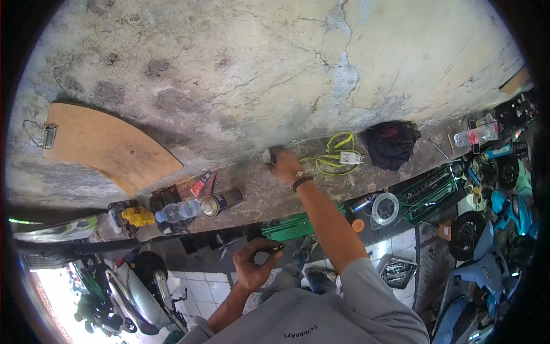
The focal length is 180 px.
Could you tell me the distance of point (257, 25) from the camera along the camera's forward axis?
0.475 feet

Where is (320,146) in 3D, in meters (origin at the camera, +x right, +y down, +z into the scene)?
(0.151, -0.083, 0.591)

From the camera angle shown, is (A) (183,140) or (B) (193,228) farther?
(B) (193,228)

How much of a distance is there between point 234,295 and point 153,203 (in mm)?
640

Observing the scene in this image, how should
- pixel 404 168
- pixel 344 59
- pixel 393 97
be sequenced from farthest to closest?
pixel 404 168
pixel 393 97
pixel 344 59

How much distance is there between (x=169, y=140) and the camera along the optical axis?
357 mm

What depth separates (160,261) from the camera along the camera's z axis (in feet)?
4.802

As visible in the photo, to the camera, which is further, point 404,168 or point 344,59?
point 404,168

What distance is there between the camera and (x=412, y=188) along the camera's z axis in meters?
1.004

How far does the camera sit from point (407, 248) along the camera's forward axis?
1130mm

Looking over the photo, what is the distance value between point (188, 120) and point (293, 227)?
1.045 meters

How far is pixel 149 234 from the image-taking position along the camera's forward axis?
751 mm

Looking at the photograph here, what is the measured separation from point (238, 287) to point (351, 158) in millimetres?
504

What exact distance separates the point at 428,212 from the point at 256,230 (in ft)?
4.476

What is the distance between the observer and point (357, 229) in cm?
111.8

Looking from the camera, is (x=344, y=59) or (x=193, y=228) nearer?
(x=344, y=59)

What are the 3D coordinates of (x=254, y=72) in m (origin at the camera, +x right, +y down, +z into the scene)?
(-0.031, -0.142, 0.226)

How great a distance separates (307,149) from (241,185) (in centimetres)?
27.0

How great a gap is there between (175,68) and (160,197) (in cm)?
72.5

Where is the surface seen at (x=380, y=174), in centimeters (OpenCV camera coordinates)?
(36.9, 1.6, 55.0)

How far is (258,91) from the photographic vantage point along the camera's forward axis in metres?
0.276

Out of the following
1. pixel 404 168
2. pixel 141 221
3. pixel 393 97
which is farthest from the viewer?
pixel 141 221

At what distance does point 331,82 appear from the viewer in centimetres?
28.4
